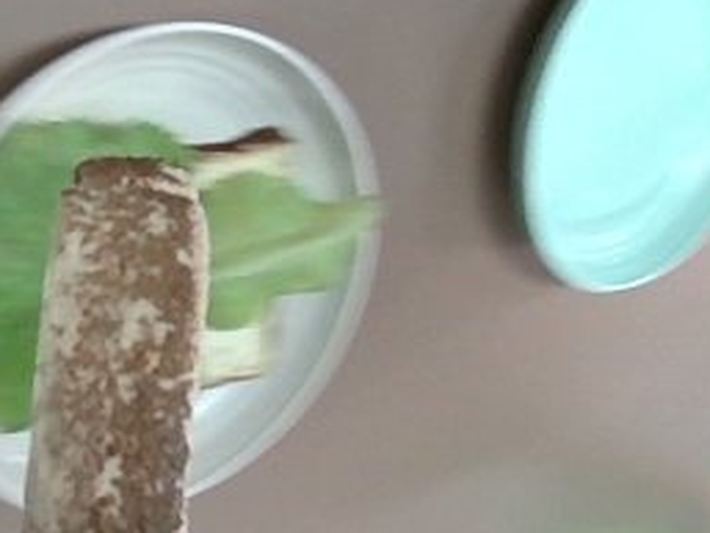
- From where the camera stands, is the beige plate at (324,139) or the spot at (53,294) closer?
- Going with the spot at (53,294).
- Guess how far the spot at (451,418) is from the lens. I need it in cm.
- Roughly 58.7 centimetres.
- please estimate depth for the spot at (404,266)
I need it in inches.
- Roughly 20.5 inches.
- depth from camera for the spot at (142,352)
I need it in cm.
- About 12.3 centimetres from the camera.
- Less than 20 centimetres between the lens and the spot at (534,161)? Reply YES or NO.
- NO
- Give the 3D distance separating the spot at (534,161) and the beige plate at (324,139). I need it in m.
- The distance is about 0.126 metres.
